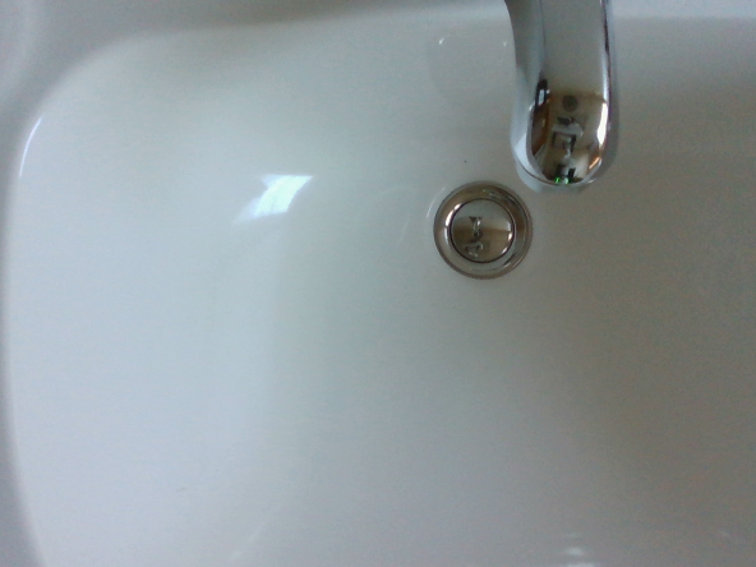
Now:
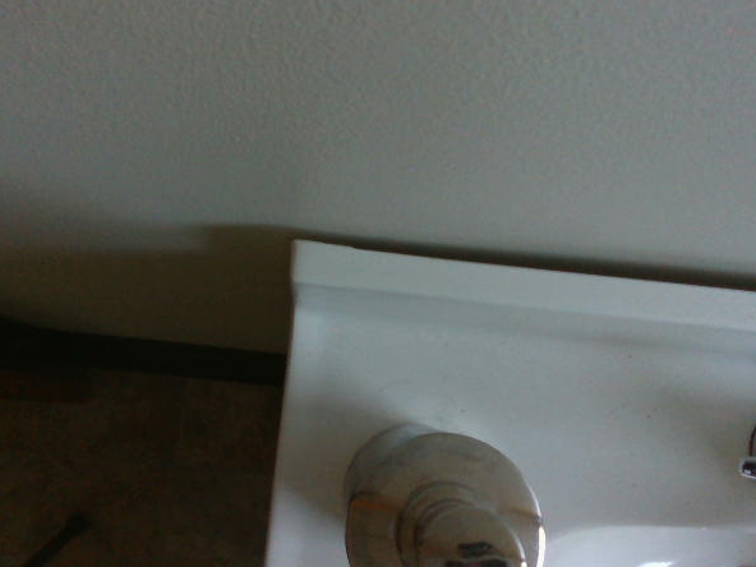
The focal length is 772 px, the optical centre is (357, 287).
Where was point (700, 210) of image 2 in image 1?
out of view
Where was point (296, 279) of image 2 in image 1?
out of view
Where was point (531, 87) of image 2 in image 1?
out of view
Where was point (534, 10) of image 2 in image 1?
out of view
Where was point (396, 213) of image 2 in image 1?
out of view
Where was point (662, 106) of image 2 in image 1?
out of view
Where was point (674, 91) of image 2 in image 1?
out of view
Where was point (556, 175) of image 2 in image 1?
out of view
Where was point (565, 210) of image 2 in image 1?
out of view
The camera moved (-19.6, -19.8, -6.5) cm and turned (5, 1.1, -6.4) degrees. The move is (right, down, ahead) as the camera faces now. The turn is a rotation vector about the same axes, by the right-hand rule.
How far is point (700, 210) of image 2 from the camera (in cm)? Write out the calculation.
Same point in image 1: out of view, so can't triangulate
Depth by eye ~ 27.4 cm
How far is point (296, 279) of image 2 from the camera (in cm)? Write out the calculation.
Same point in image 1: out of view, so can't triangulate
Depth by eye ~ 33.0 cm
